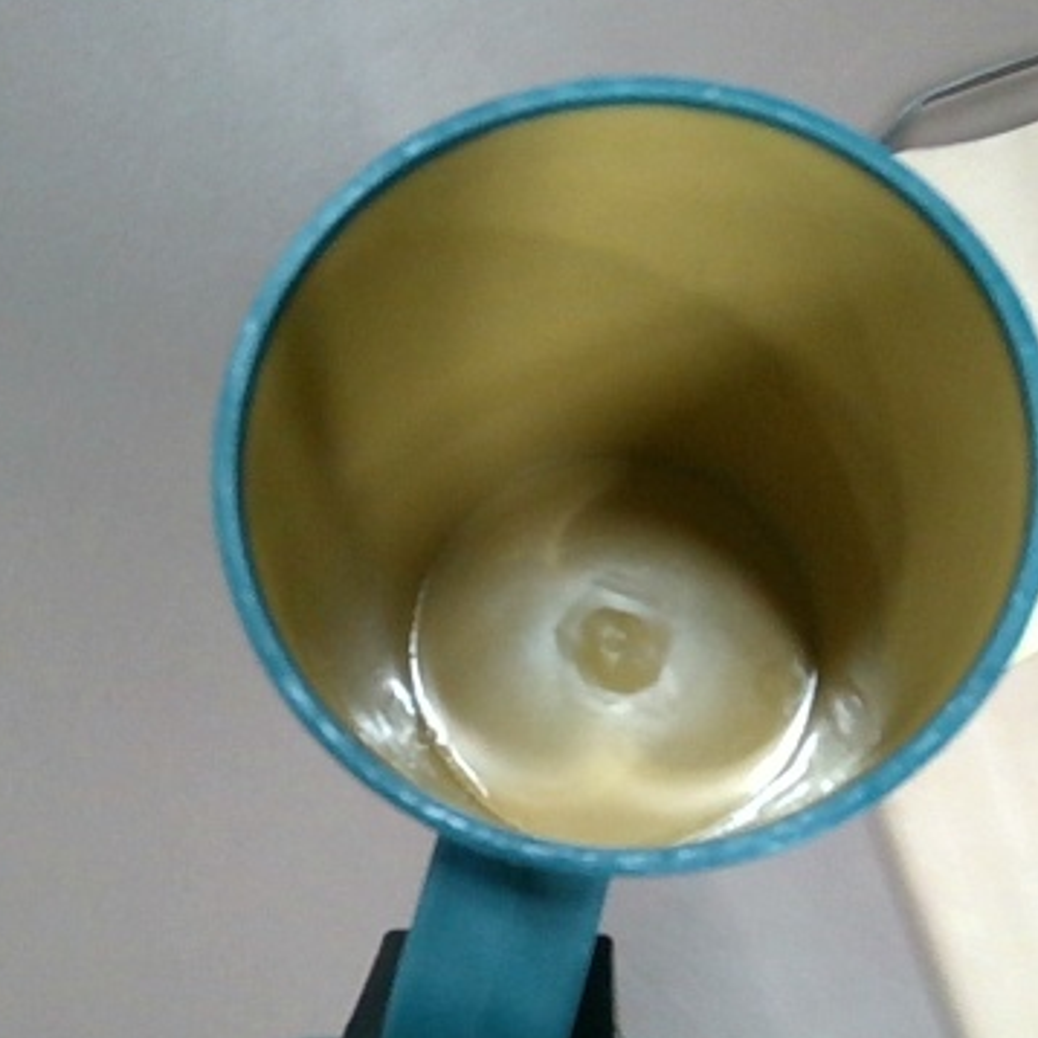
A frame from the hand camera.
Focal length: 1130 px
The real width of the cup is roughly 79 mm.
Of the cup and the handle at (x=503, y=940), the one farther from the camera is the cup.
